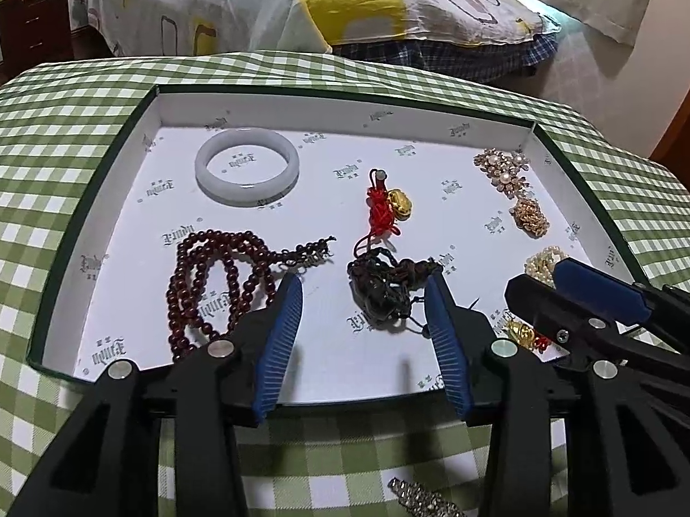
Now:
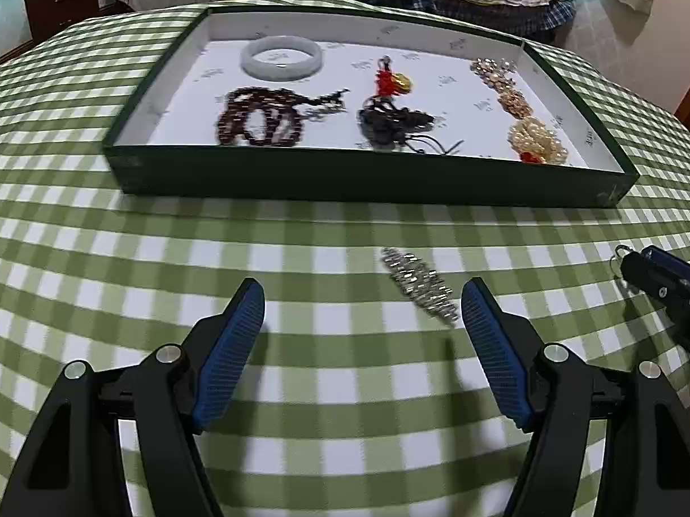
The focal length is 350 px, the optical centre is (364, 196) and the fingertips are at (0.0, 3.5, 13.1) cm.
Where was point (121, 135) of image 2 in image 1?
[47, 332]
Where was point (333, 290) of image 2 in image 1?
out of view
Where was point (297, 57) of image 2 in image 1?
[267, 167]
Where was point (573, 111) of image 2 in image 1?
[591, 217]
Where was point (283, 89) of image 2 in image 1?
[250, 232]
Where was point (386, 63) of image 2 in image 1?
[380, 177]
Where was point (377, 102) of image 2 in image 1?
[371, 250]
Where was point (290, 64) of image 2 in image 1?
[257, 183]
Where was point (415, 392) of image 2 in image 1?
out of view
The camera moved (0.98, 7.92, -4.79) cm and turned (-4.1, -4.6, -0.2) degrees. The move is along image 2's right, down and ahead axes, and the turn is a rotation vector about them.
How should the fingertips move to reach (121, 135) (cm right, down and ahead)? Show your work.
Match in image 1: (47, 332)
Lens distortion: too large to triangulate
Depth by eye ~ 15.2 cm
Right of the camera ~ -13.0 cm
Down from the camera ~ -3.3 cm
Offset = (right, down, depth) - fingertips = (-13.0, -3.3, 15.2) - (0.0, 3.5, 13.1) = (-13.0, -6.8, 2.1) cm
Between the fingers? no
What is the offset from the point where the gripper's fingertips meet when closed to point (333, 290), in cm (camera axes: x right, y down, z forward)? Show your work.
Match in image 1: out of view, so can't triangulate
Depth by eye ~ 14.5 cm
Right of the camera = (x - centre x) * depth / focal length = (333 - 364) * 14.5 / 350 = -1.3 cm
Down from the camera = (y - centre y) * depth / focal length = (290 - 196) * 14.5 / 350 = 3.9 cm
Offset = (right, down, depth) - fingertips = (-1.3, 3.9, 14.5) - (0.0, 3.5, 13.1) = (-1.3, 0.4, 1.4) cm
Between the fingers? maybe
